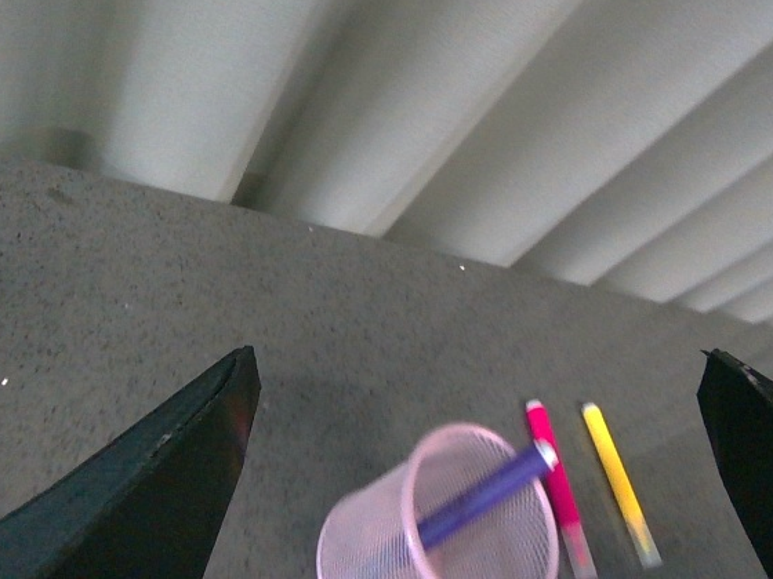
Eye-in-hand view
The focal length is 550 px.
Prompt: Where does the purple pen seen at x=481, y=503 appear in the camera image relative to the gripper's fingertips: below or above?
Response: The purple pen seen at x=481, y=503 appears below the gripper's fingertips in the camera image.

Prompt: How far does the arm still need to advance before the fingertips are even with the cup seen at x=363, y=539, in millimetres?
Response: I'd say 83 millimetres.

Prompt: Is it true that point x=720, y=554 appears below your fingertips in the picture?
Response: Yes.

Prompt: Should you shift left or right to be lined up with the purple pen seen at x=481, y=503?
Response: Right, I think.

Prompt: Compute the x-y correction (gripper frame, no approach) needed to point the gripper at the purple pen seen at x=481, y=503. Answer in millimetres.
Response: The sideways and vertical offset from the gripper's axis to the purple pen seen at x=481, y=503 is 20 millimetres right and 178 millimetres down.

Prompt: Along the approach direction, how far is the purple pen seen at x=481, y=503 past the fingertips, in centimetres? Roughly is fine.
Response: 10 centimetres along the approach axis.

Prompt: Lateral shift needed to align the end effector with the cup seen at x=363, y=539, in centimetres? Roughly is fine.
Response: 4 centimetres left to line up with the cup seen at x=363, y=539.

